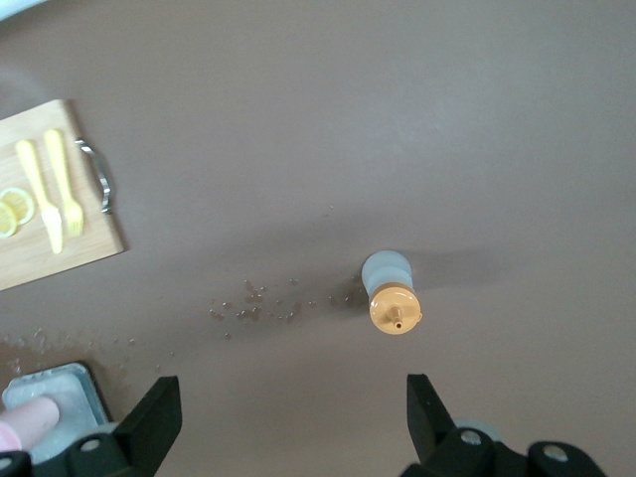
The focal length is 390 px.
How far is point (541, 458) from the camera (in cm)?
9.4
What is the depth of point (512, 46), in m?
0.49
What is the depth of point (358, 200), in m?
0.55
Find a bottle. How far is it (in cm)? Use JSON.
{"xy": [388, 275], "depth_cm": 46.2}
